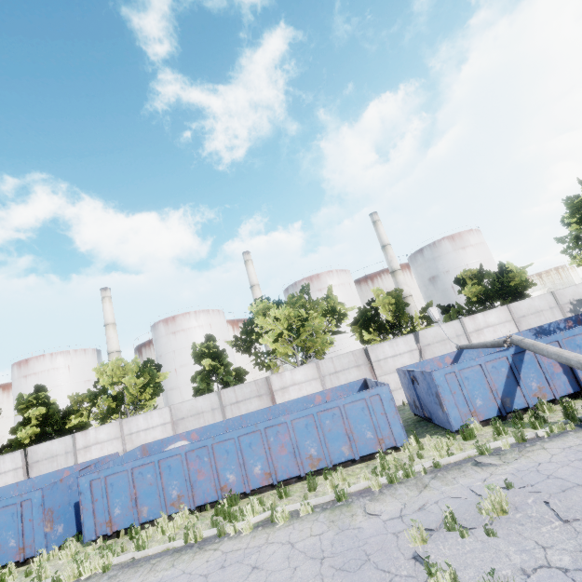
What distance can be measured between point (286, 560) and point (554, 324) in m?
16.5

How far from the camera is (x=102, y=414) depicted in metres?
19.3

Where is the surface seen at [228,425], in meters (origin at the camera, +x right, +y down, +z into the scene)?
(-3.12, 6.76, 14.90)

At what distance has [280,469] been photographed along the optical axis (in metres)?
10.4

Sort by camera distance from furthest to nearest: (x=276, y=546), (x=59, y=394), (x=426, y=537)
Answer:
1. (x=59, y=394)
2. (x=276, y=546)
3. (x=426, y=537)

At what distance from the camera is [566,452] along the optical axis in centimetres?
733

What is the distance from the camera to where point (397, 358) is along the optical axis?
17.6 metres

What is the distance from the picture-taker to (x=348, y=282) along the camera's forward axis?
169 ft

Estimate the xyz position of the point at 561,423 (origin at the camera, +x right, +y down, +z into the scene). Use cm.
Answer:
(782, 384, 850)

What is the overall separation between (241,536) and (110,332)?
165 ft

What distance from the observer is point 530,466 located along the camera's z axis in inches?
282

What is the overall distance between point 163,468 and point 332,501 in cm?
622

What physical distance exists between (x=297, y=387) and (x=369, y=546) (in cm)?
1174

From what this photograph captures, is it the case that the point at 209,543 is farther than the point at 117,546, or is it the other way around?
the point at 117,546

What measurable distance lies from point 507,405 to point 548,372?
1998 mm

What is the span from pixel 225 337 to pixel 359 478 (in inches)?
1821

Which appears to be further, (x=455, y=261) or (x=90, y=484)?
(x=455, y=261)

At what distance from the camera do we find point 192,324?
49.7 metres

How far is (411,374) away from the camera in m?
13.2

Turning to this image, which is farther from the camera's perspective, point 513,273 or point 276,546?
point 513,273

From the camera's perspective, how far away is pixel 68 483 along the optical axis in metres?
11.7

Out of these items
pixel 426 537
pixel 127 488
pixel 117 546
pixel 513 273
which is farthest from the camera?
pixel 513 273

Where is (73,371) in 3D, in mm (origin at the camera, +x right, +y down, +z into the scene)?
(-37254, 13838, 51172)
